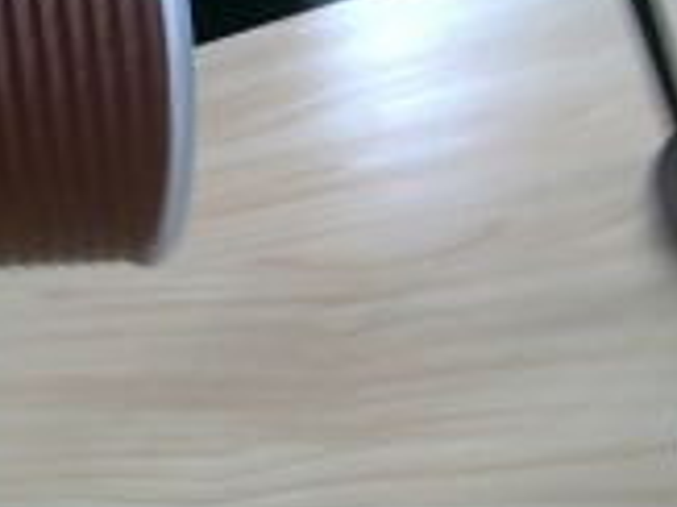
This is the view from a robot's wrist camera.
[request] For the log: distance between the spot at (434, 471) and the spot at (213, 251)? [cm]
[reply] about 16.8 centimetres
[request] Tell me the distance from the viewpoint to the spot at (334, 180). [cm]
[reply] about 39.4 centimetres
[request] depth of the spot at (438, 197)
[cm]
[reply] about 35.3 centimetres
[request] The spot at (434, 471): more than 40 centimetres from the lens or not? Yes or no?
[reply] no
